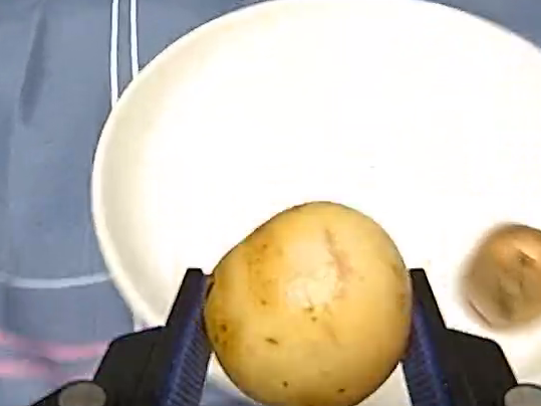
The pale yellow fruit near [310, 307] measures 4 cm across.
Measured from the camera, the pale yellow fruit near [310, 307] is 9 cm away.
